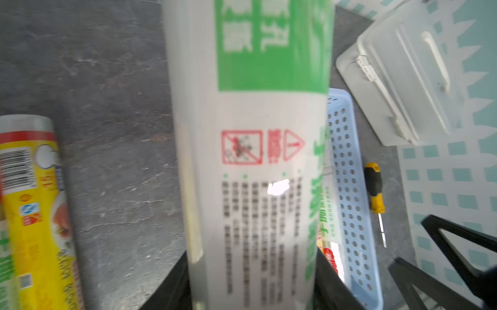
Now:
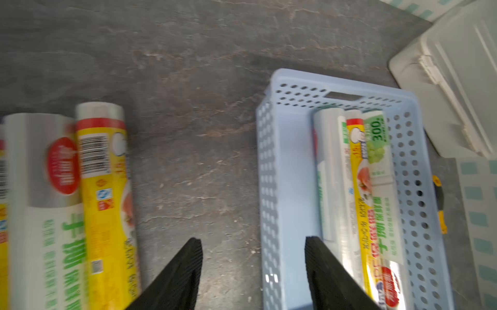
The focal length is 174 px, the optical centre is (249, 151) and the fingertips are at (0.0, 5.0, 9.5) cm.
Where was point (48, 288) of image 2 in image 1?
out of view
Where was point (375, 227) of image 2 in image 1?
[318, 214]
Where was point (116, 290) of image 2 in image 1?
[49, 301]
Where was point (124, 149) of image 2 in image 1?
[53, 160]
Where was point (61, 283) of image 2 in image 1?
out of view
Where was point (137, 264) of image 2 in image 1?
[75, 273]
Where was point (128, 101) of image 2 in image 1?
[60, 110]
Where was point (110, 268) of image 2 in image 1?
[41, 281]
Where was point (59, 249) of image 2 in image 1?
out of view
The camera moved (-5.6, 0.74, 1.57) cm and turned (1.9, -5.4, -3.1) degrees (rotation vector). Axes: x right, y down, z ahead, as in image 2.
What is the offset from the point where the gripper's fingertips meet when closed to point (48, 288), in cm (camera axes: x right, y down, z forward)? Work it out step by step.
In image 1: out of view, so can't triangulate
Estimated depth ≈ 14.3 cm
Right of the camera ≈ -16.6 cm
Down from the camera ≈ 10.6 cm
From the fingertips = (right, down, depth) - fingertips = (-16.6, 10.6, 14.3) - (0.0, 5.0, 9.5) = (-16.6, 5.6, 4.8) cm
If I closed now, would that point be between the fingertips? no
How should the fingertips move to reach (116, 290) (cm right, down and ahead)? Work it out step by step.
In image 1: (49, 301)
Lens distortion: small
With the camera's turn undone = (49, 301) rotated by (-1.9, 5.4, 3.1) degrees = (72, 286)
Parallax in x = 72 - 116 = -44 px
Pixels from centre = 72 - 249 = -177 px
Depth = (focal length × move right - pixels from centre × move ahead) / parallax = (174 × (-5.6) - (-177) × 1.57) / (-44) = (-974.4 - (-277.89)) / (-44) = -696.51 / (-44) = 15.8 cm
Right of the camera ≈ -12.2 cm
Down from the camera ≈ 11.9 cm
From the fingertips = (right, down, depth) - fingertips = (-12.2, 11.9, 15.8) - (0.0, 5.0, 9.5) = (-12.2, 6.9, 6.3) cm
If I closed now, would that point be between the fingertips? no
